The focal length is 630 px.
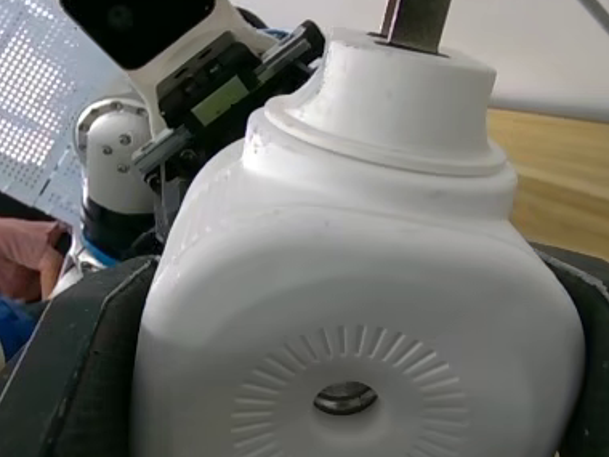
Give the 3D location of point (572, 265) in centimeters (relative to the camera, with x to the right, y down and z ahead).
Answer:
(3.7, 0.5, 8.8)

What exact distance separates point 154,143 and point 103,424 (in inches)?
5.97

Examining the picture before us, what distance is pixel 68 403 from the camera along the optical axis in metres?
0.063

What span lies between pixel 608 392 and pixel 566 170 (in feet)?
1.407

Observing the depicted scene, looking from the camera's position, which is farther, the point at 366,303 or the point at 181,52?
the point at 181,52

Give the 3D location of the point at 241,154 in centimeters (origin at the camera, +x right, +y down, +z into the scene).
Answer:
(-0.9, -1.1, 9.1)

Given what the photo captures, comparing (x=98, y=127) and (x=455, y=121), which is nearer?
(x=455, y=121)

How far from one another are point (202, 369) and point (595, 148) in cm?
44.8

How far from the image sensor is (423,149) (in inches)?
3.02

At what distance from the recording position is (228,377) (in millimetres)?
76

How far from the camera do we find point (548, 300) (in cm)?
7.6

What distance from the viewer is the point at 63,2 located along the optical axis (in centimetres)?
18.1

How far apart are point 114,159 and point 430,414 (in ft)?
0.823

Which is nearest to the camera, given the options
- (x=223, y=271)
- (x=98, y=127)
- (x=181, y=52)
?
(x=223, y=271)

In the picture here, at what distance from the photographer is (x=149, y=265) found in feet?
0.298

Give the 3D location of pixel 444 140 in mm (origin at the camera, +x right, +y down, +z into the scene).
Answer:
(17, -11, 77)

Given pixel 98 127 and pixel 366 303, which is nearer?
pixel 366 303

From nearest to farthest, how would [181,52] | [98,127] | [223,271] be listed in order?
[223,271], [181,52], [98,127]

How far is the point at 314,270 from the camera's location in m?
0.072

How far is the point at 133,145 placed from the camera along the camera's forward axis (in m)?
0.297

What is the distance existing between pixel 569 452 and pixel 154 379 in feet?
0.184

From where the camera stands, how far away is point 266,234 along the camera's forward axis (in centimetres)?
7.2

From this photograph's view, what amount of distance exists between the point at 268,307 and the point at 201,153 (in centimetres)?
14.2
